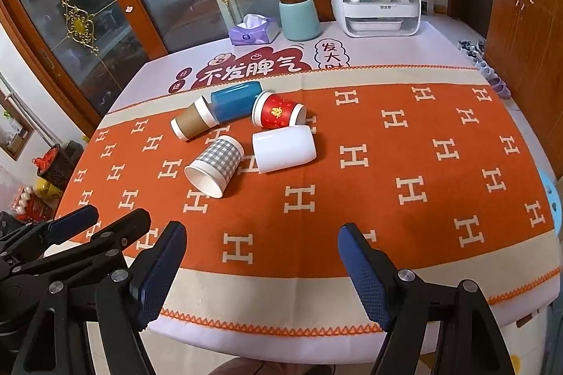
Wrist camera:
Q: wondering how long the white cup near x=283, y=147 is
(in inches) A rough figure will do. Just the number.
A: 4
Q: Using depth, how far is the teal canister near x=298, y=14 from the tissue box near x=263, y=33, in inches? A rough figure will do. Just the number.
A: 5
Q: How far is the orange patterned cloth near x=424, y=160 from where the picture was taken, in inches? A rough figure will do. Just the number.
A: 14
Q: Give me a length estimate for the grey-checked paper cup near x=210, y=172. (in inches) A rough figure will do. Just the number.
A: 4
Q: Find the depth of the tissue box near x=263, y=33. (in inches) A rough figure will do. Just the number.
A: 27
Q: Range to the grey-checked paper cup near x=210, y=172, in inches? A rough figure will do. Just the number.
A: 14
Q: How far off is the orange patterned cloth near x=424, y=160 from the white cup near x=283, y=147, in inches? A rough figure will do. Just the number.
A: 10
